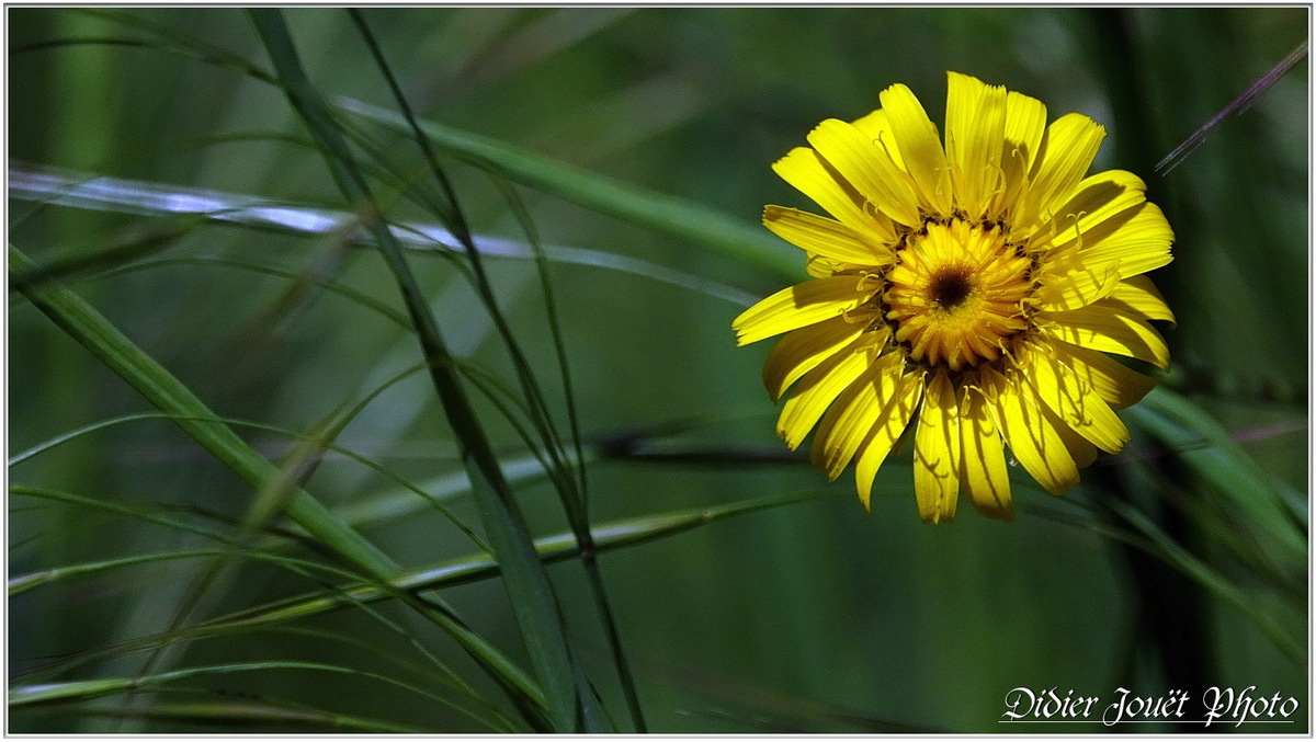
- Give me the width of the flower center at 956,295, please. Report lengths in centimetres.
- 1.2 cm.
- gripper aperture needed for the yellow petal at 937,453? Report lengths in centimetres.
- 0.4 cm.
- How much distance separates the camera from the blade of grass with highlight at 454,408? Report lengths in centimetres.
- 8.5 cm.
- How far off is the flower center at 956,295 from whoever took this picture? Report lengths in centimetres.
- 8.9 cm.
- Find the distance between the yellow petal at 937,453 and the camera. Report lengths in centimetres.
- 8.9 cm.
